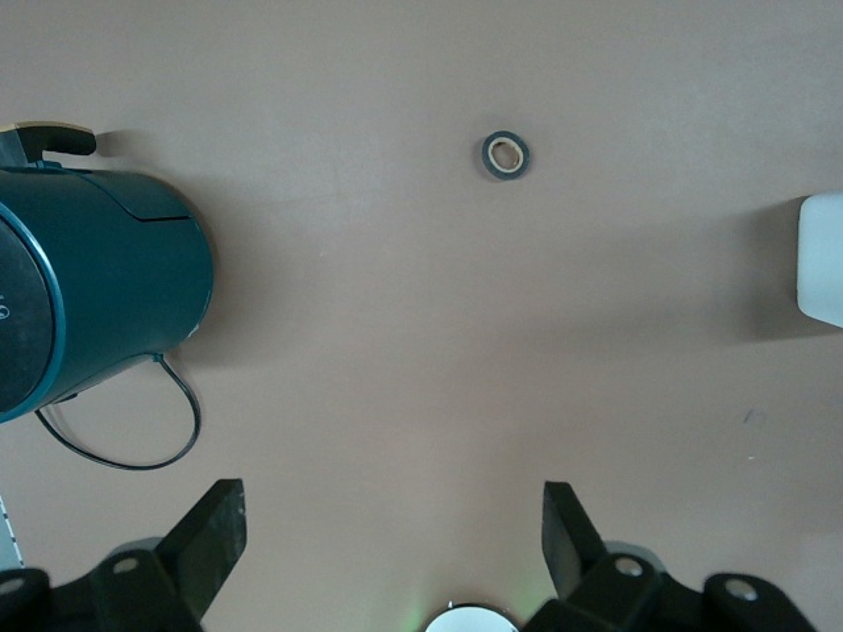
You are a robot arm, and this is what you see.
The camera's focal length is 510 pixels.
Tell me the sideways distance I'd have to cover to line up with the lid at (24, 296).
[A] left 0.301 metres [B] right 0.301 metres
[A]
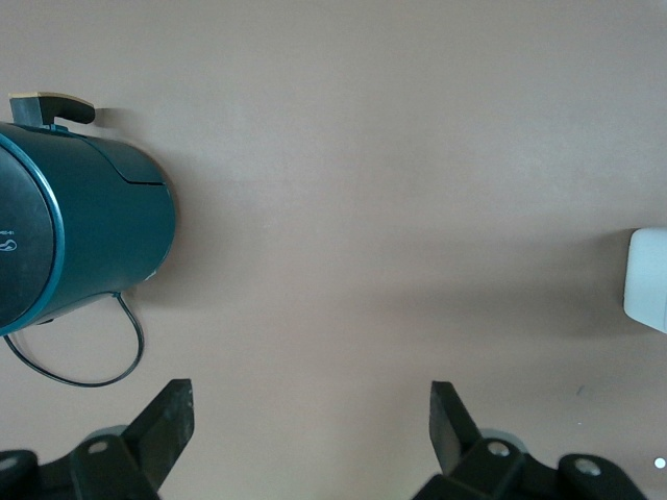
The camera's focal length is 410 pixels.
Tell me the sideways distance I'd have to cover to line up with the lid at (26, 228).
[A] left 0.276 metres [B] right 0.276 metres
[A]
